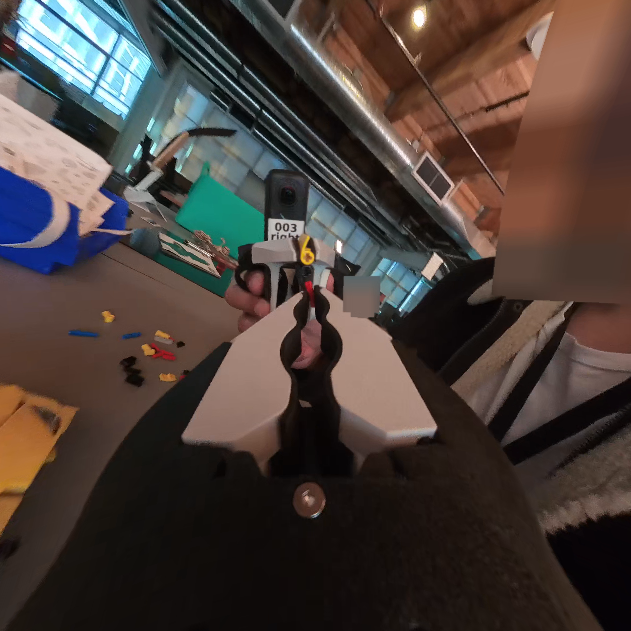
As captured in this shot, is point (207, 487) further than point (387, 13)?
No

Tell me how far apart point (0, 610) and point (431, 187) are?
434.0cm

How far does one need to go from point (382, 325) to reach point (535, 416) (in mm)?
4839

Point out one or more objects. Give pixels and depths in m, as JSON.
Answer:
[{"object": "blue bin", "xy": [51, 222], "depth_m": 0.285}, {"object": "yellow bag", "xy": [24, 437], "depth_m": 0.134}]

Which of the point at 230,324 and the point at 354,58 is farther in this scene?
the point at 354,58

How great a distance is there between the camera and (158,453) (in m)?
0.061

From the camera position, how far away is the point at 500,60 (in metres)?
2.171

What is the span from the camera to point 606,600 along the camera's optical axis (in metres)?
0.163

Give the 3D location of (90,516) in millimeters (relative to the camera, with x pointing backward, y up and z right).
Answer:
(-51, -38, -43)

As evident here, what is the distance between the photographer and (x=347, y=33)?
10.658 ft

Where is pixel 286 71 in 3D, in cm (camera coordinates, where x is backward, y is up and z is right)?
(-419.4, 386.5, -46.6)

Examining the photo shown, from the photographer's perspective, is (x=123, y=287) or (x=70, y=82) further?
(x=70, y=82)

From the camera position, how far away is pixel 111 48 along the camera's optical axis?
4.467 m

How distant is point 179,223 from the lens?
1.217 m

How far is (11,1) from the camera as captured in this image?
2.539 meters

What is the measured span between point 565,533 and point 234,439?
258mm

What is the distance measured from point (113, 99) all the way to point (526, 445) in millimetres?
7087

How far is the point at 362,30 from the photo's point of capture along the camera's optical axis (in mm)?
3105
